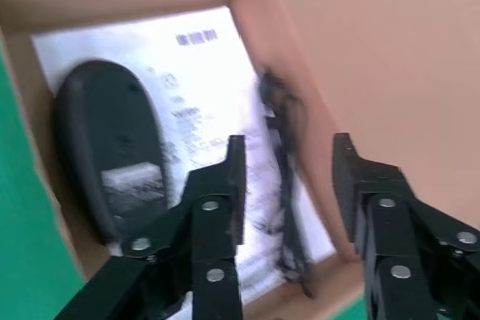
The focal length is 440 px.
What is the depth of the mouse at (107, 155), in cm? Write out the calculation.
Physical span ~ 6.0 cm
Edges: (64, 171), (161, 136)
Span in the image = sqrt((161 - 64)**2 + (171 - 136)**2) = 103 px
Depth = focal length * physical span / span in the image = 440 * 6.0 / 103 = 25.6 cm
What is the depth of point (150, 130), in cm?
27.3
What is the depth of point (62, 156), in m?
0.25
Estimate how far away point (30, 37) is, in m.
0.28
